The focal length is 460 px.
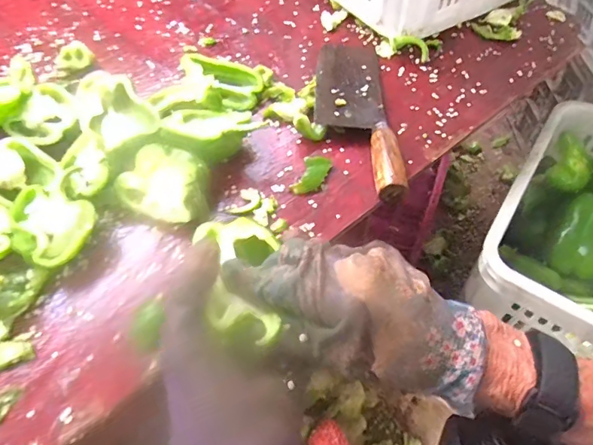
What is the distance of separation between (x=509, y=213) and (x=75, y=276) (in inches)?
18.11

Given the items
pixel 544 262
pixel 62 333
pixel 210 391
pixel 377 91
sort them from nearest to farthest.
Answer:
pixel 210 391, pixel 62 333, pixel 377 91, pixel 544 262

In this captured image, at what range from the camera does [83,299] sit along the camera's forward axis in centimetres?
41.3

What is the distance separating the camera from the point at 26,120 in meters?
0.505

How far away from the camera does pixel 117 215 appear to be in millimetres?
458

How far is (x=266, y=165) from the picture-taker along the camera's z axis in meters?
0.493

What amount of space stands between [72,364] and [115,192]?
0.527 ft

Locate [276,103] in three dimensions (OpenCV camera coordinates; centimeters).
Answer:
(-2.2, -13.7, 52.4)

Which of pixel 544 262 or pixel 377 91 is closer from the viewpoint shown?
pixel 377 91

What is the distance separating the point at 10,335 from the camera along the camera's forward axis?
39.2 centimetres

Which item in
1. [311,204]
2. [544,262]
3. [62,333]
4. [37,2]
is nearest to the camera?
[62,333]

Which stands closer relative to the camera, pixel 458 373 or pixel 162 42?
pixel 458 373

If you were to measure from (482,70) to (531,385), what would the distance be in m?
0.446

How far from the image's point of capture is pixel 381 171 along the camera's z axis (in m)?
0.443

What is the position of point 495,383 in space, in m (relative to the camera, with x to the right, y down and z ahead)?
(0.107, 0.086, 0.237)

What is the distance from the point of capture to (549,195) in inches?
23.58

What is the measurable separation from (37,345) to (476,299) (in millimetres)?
475

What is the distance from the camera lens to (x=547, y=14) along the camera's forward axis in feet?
2.025

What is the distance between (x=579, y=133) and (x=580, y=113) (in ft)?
0.109

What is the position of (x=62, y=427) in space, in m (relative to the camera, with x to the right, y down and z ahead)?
(-0.172, 0.151, 0.353)

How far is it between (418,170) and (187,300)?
0.321 metres

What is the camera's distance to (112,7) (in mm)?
671

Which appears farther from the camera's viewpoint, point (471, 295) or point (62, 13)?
point (62, 13)
